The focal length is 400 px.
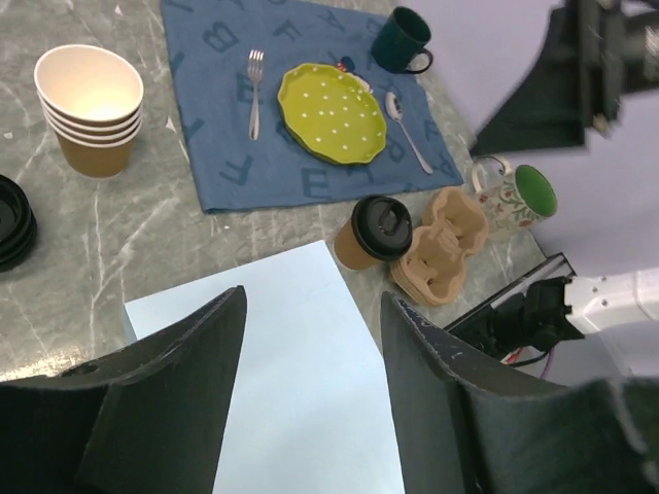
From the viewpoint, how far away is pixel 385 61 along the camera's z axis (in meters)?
0.79

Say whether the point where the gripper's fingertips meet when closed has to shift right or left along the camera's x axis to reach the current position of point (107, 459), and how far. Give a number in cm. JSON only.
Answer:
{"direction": "left", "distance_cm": 2.8}

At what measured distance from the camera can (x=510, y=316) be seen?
61.7 centimetres

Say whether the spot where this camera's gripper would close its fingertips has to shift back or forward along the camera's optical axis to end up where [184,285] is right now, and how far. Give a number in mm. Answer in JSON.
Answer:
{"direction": "forward", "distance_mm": 209}

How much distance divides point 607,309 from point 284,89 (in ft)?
1.78

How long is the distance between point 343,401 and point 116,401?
34.6 cm

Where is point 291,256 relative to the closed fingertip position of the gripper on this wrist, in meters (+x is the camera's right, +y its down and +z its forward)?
(-0.032, -0.010, 0.270)

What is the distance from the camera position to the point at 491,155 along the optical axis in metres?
0.31

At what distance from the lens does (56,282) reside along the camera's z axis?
413 mm

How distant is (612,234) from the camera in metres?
0.74

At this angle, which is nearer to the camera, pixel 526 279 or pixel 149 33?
pixel 149 33

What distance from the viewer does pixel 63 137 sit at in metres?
0.38

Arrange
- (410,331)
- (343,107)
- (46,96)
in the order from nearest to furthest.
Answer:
(410,331)
(46,96)
(343,107)

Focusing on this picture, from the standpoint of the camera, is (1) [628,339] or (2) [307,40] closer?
(2) [307,40]

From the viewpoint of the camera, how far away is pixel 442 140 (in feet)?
2.60

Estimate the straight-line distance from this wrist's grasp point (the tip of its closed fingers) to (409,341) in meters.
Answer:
0.06

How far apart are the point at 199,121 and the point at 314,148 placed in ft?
0.57

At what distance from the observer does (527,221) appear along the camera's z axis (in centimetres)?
67.8

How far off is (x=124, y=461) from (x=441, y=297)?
0.53 meters

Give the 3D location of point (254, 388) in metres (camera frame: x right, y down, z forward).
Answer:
(-0.064, 0.121, 0.350)

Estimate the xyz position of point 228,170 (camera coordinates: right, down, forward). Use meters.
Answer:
(-0.135, -0.107, 0.542)

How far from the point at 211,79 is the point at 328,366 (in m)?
0.45

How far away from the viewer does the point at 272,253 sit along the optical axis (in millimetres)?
537

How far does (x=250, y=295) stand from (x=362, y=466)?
0.19 meters

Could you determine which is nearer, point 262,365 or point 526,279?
point 262,365

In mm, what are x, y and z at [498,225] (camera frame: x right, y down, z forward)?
(302, -42, 710)

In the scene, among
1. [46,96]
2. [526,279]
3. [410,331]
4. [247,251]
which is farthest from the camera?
[526,279]
